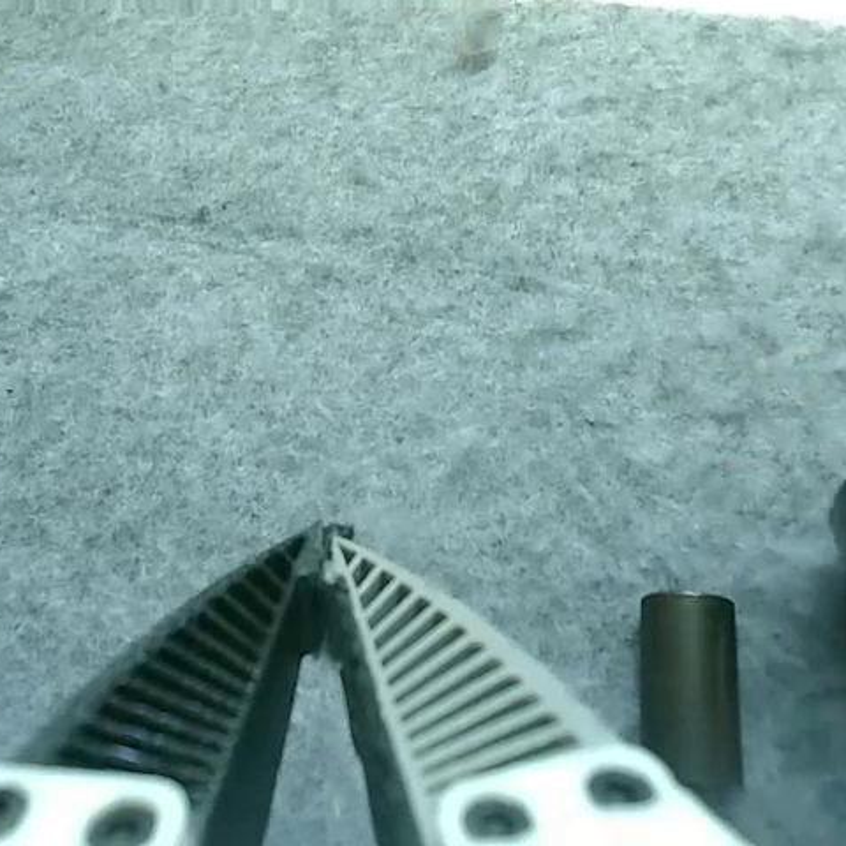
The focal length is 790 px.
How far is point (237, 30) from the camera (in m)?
0.255
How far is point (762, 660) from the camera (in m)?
0.160
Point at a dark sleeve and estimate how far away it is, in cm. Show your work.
Location: (690, 686)
Endpoints: (641, 701), (740, 699)
Size in pixels = sqrt((740 - 641)^2 + (701 - 699)^2) = 99 px
Physical size ≈ 1.8 cm
Distance = focal length * physical size / size in pixels = 790 * 1.8 / 99 = 14.4 cm
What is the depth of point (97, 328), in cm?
21.6
